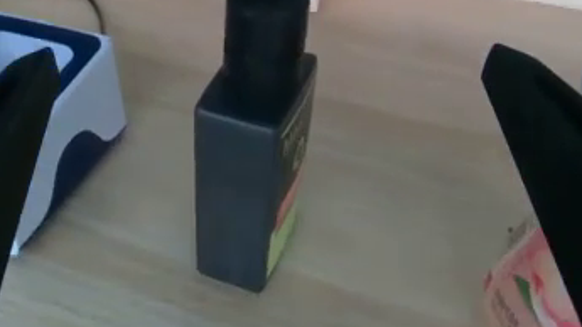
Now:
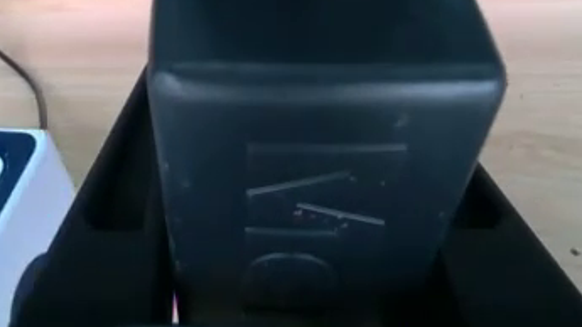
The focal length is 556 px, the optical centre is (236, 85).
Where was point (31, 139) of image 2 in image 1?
[97, 40]
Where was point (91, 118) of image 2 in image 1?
[141, 47]
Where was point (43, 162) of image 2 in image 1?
[103, 60]
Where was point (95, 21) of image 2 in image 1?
out of view
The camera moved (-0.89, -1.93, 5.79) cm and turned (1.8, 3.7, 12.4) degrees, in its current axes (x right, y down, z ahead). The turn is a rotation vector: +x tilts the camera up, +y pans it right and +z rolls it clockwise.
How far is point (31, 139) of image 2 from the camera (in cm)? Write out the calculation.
In image 1: (97, 40)
Lens distortion: small
Corrected for the turn = (97, 40) rotated by (-1.8, -3.7, -12.4) degrees = (54, 92)
Parallax in y = 92 - 139 = -47 px
Pixels from centre = 92 - 85 = 7 px
Depth = (focal length × move down - pixels from centre × move ahead) / parallax = (556 × (-1.93) - 7 × 5.79) / (-47) = (-1073.08 - 40.53) / (-47) = -1113.61 / (-47) = 23.7 cm
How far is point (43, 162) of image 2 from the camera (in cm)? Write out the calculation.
In image 1: (103, 60)
Lens distortion: small
Corrected for the turn = (103, 60) rotated by (-1.8, -3.7, -12.4) degrees = (64, 111)
Parallax in y = 111 - 162 = -51 px
Pixels from centre = 111 - 85 = 26 px
Depth = (focal length × move down - pixels from centre × move ahead) / parallax = (556 × (-1.93) - 26 × 5.79) / (-51) = (-1073.08 - 150.54) / (-51) = -1223.62 / (-51) = 24.0 cm
